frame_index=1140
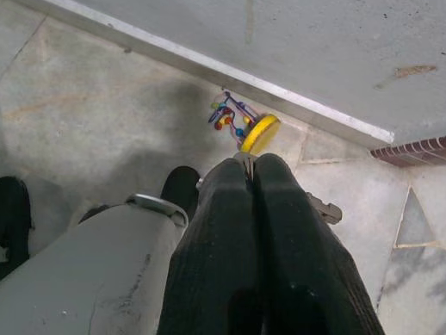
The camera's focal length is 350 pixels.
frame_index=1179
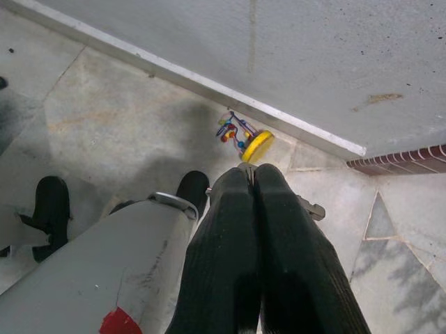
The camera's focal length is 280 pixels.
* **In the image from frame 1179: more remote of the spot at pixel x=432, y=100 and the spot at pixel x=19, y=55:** The spot at pixel x=19, y=55.
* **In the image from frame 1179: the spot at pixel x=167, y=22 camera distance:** 42.3 centimeters.
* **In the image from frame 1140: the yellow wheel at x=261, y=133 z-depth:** 57.6 centimeters.
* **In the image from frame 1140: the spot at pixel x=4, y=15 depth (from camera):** 66.2 centimeters.
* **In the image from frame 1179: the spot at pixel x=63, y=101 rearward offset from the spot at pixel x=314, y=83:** 25.7 centimeters.
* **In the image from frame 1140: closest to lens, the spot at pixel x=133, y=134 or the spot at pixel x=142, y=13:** The spot at pixel x=142, y=13.
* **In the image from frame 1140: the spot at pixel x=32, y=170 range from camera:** 65.3 centimeters.
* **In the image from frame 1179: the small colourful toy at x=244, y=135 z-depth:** 64.7 centimeters.
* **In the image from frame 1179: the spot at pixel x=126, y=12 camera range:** 45.1 centimeters.
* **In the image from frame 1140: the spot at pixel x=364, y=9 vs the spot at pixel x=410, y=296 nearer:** The spot at pixel x=364, y=9.
